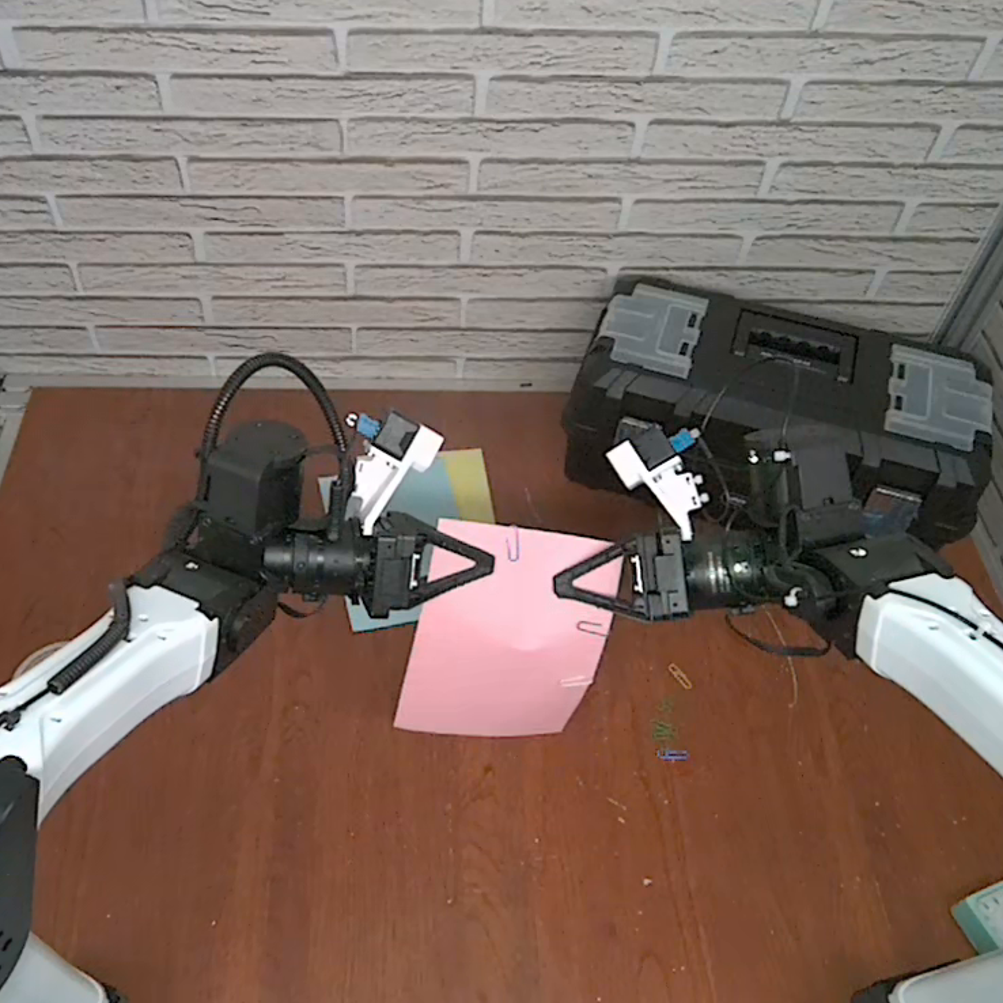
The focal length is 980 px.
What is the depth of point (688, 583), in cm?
71.9
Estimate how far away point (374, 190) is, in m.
1.059
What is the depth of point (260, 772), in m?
0.912
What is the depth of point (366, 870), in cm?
85.9
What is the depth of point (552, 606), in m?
0.768
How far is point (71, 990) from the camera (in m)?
0.617
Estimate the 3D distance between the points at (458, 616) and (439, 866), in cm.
25.5
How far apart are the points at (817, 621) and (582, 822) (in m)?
0.354
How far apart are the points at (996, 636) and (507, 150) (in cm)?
67.7
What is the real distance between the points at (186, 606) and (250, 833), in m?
0.359
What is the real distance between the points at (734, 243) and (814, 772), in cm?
57.6
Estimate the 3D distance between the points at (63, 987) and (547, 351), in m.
0.881
